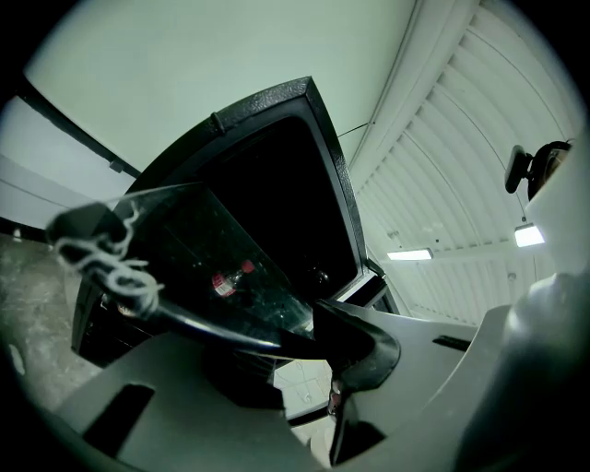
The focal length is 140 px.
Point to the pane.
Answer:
[199,258]

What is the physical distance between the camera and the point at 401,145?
1.508 meters

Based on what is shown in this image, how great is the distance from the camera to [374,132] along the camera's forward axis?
1476mm

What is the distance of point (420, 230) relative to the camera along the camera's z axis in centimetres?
205.2

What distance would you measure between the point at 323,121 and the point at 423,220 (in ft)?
9.122

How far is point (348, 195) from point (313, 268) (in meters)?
0.184

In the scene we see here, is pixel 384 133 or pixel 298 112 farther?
pixel 384 133

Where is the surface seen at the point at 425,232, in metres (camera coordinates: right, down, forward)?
(2.304, -0.027, 1.976)

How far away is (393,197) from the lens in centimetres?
229.8

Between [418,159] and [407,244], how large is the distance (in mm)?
1877

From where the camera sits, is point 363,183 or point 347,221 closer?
point 347,221

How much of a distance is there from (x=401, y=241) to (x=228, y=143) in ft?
11.704

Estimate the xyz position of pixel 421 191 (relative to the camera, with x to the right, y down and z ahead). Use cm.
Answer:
(190.0, -65.5, 165.1)

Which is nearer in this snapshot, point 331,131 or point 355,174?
point 331,131

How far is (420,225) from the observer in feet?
6.576

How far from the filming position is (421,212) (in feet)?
6.075

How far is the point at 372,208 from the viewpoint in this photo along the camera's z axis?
10.110ft

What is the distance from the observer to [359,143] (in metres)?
1.747
